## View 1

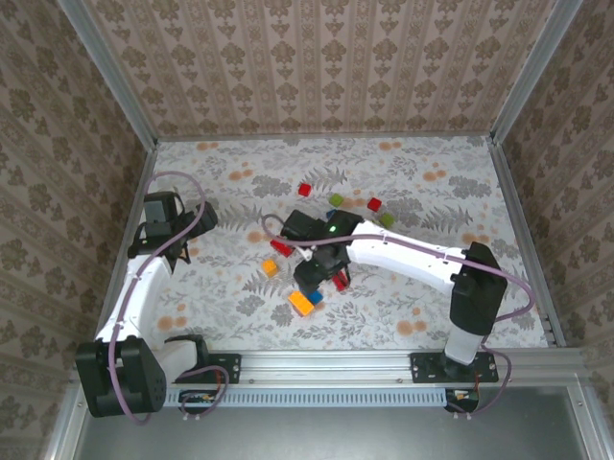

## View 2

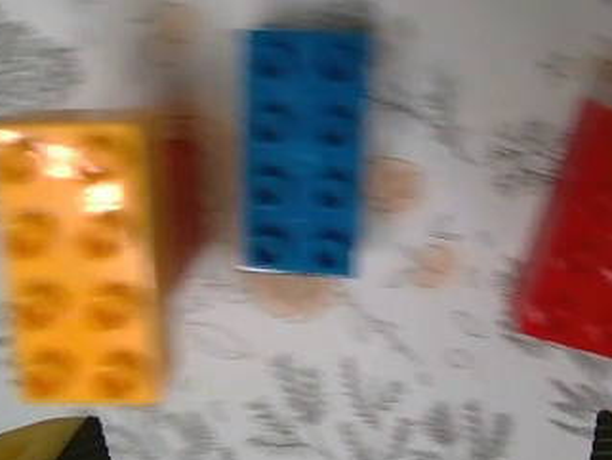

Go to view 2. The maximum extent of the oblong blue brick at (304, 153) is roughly 6.4 cm.
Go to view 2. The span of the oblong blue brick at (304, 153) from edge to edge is 3.2 cm.
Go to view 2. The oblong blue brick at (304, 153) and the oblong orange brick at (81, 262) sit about 6.0 cm from each other.
